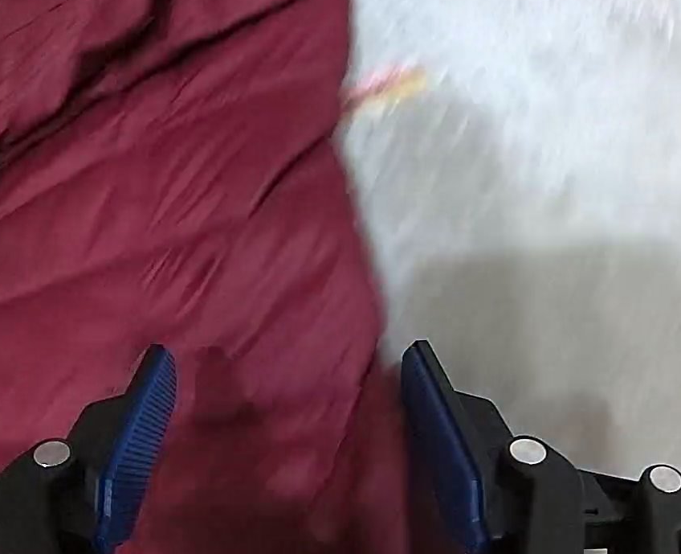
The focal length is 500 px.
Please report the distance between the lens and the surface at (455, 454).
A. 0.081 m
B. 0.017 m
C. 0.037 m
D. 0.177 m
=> A
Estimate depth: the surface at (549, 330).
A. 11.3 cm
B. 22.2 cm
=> A
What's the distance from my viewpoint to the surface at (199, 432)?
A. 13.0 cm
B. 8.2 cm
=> A
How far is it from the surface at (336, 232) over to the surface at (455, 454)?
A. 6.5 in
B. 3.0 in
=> B
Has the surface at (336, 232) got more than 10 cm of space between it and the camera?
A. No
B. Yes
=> B
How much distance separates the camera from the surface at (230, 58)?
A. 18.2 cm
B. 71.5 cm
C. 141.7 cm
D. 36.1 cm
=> A
